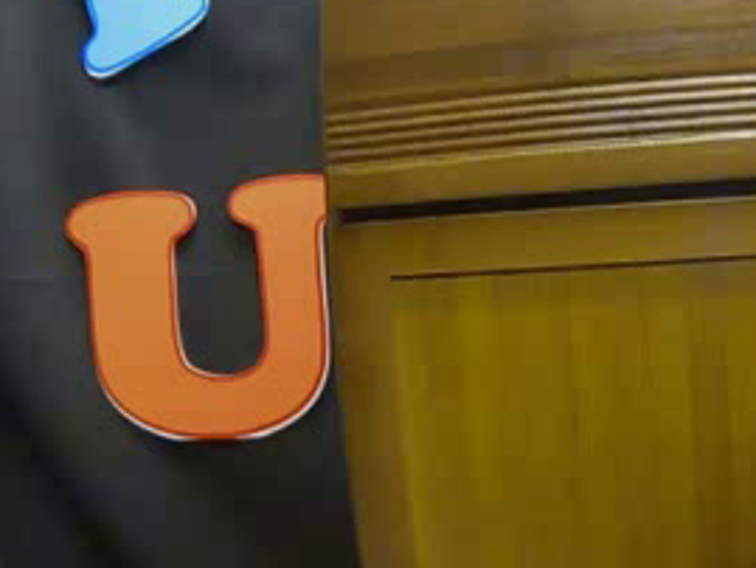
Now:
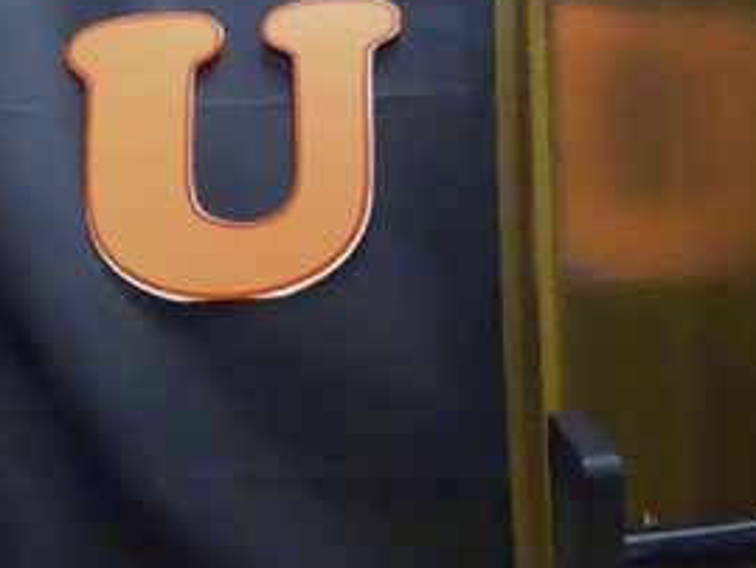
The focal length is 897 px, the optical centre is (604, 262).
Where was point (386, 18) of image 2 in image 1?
[332, 193]
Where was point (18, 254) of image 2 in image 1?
[41, 399]
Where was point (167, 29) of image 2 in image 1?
[147, 206]
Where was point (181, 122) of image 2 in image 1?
[167, 288]
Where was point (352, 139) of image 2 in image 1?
[309, 303]
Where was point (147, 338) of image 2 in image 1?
[154, 469]
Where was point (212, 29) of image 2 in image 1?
[185, 206]
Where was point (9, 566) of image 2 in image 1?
out of view
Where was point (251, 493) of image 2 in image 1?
out of view
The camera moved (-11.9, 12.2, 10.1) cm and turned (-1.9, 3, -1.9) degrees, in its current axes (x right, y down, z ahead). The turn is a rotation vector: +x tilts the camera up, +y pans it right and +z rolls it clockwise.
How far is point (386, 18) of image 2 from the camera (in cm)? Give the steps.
In image 1: (332, 193)
Lens distortion: too large to triangulate
Estimated depth: about 72.3 cm
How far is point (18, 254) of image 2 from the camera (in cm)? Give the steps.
In image 1: (41, 399)
Lens distortion: too large to triangulate
Estimated depth: about 67.8 cm
